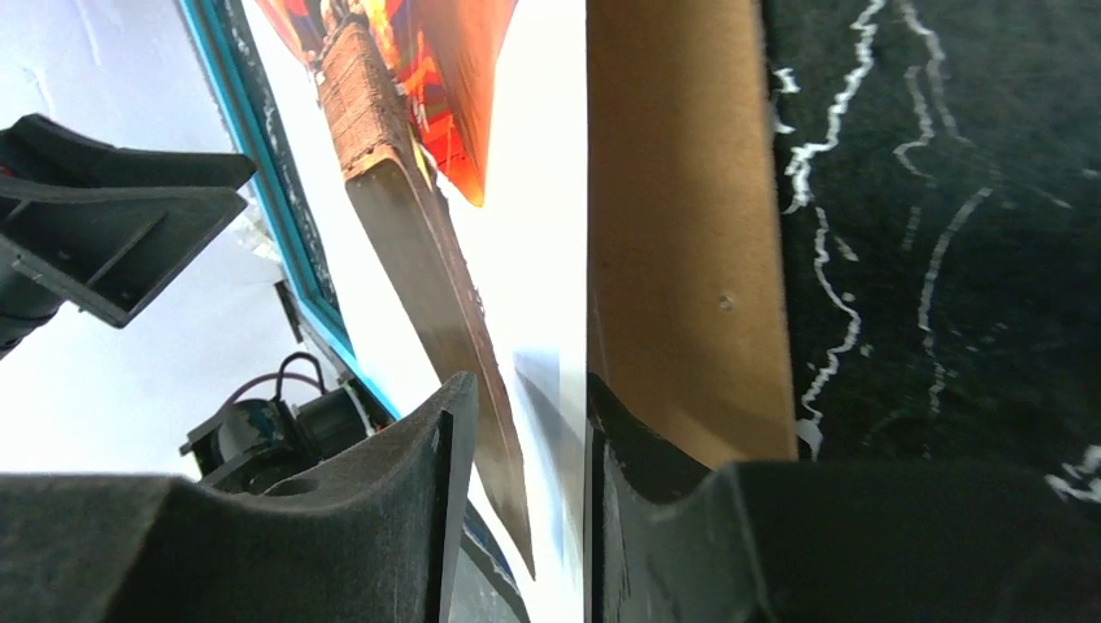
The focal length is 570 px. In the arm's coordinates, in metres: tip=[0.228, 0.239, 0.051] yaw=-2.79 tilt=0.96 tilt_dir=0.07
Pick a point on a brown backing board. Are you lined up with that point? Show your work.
Brown backing board: pixel (690, 357)
Where the gripper would land if it went straight down: (546, 371)
Gap right in the image ≈ 0.026 m
Gap up in the image ≈ 0.010 m
Image right, in the arm's axes = (cos(yaw), sin(yaw)) = (cos(-2.79), sin(-2.79)) = (-0.939, -0.344)
Image up, in the arm's axes = (-sin(yaw), cos(yaw)) = (0.344, -0.939)
Move = gap right * image right + gap up * image up = 0.026 * (-0.939, -0.344) + 0.010 * (0.344, -0.939) = (-0.021, -0.018) m
Target = tip + move = (0.228, 0.239) + (-0.021, -0.018) = (0.207, 0.221) m
Distance to move = sqrt((-0.021)^2 + (-0.018)^2) = 0.028 m
Lined up (within 0.02 m)? 0.028 >= 0.02, so no
